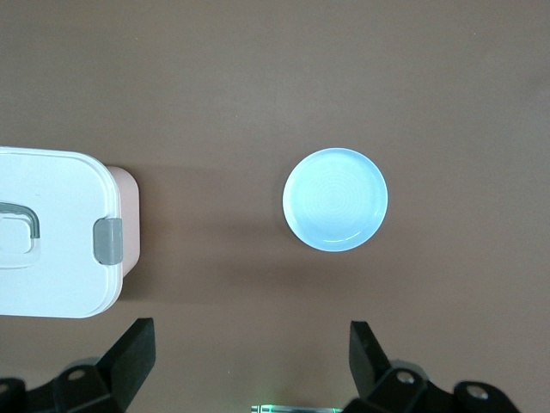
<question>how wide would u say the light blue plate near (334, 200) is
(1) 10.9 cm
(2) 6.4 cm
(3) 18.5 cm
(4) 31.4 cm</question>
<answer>(3) 18.5 cm</answer>
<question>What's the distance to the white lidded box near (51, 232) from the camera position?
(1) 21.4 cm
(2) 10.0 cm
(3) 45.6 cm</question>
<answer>(3) 45.6 cm</answer>
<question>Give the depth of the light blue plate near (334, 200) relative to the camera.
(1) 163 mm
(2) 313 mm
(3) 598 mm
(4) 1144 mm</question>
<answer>(3) 598 mm</answer>
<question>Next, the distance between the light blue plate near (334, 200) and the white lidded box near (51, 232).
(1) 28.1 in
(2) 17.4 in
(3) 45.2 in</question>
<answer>(2) 17.4 in</answer>
